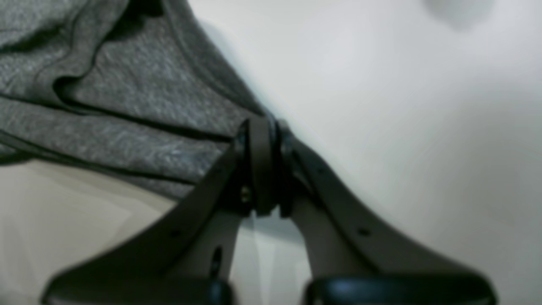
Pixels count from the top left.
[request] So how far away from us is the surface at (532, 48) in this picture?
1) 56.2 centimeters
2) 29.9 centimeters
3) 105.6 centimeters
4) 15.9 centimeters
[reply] 4) 15.9 centimeters
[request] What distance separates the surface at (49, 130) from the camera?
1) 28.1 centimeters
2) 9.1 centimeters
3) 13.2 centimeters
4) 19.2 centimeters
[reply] 3) 13.2 centimeters
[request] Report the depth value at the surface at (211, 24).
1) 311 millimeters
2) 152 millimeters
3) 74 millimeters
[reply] 2) 152 millimeters
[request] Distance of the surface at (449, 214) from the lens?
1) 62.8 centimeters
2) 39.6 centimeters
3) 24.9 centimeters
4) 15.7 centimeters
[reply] 4) 15.7 centimeters
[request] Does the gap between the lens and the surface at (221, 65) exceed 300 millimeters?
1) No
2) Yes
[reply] 1) No
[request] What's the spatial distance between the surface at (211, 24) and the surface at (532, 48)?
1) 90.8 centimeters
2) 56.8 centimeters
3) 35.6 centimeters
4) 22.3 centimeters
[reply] 4) 22.3 centimeters
